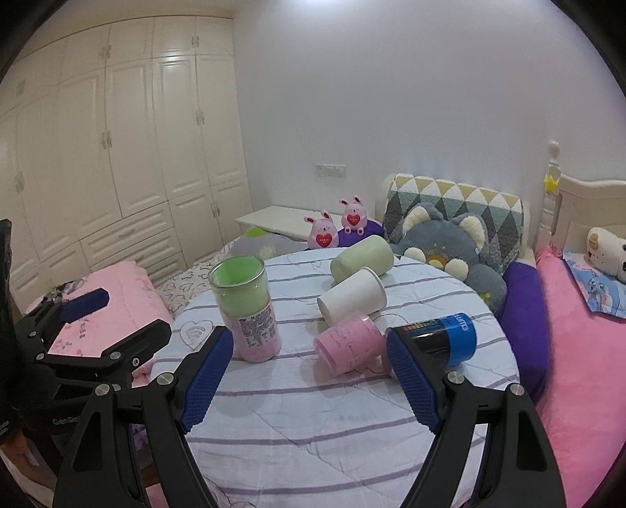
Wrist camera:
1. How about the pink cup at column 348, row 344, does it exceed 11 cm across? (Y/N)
N
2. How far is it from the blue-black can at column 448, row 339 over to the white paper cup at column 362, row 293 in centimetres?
14.3
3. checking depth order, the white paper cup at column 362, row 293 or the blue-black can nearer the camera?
blue-black can
